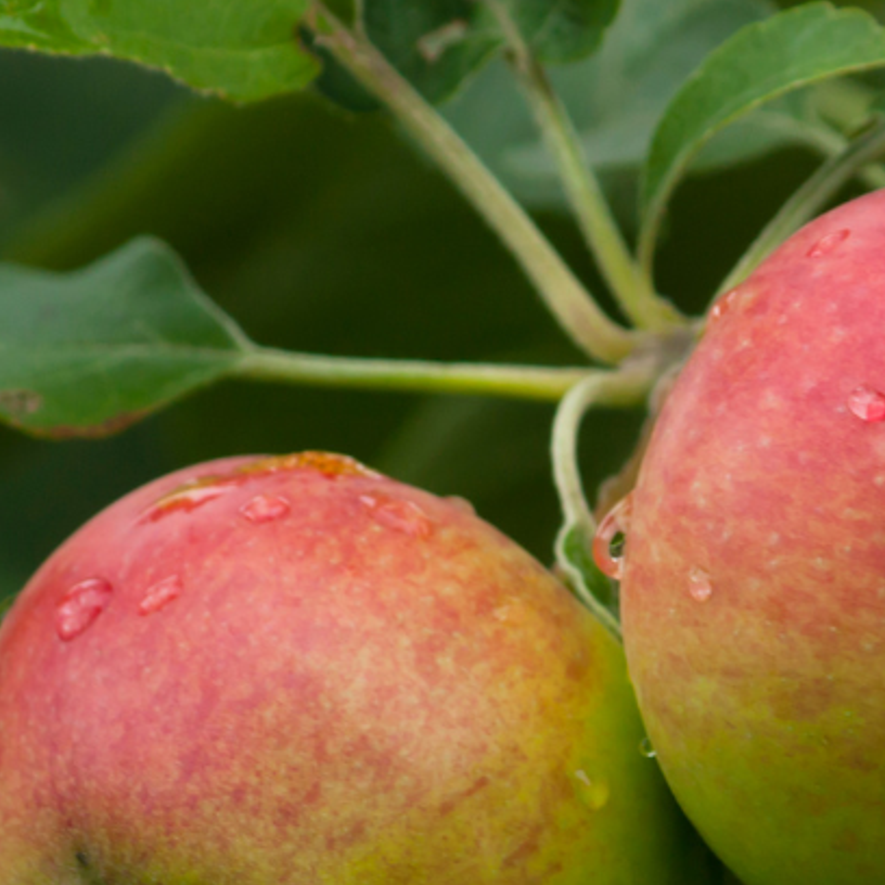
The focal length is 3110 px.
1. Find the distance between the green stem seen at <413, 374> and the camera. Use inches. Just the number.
11.7
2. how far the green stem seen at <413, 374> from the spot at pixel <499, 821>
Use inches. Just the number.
2.3
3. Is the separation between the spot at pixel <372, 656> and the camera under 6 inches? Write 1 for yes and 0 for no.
0
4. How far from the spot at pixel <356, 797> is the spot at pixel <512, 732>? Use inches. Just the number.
0.6
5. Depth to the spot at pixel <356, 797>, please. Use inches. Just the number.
10.0
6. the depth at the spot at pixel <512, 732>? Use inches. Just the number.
10.3
